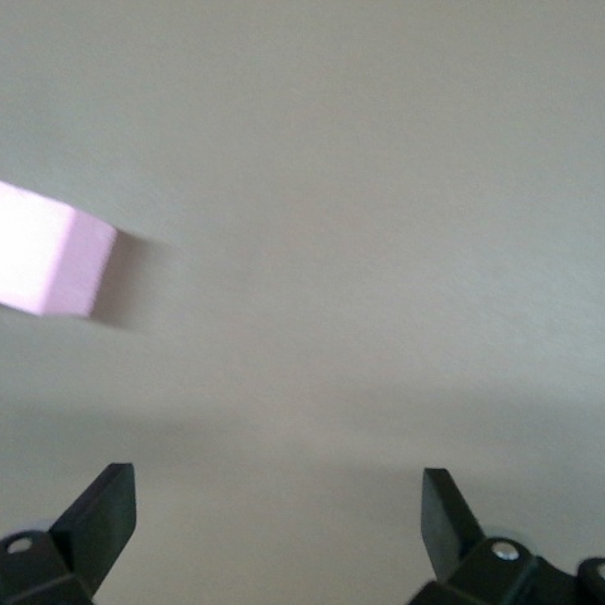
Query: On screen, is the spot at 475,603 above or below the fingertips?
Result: below
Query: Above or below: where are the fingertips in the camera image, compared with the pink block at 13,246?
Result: below
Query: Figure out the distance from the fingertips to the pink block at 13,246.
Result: 19.4 cm
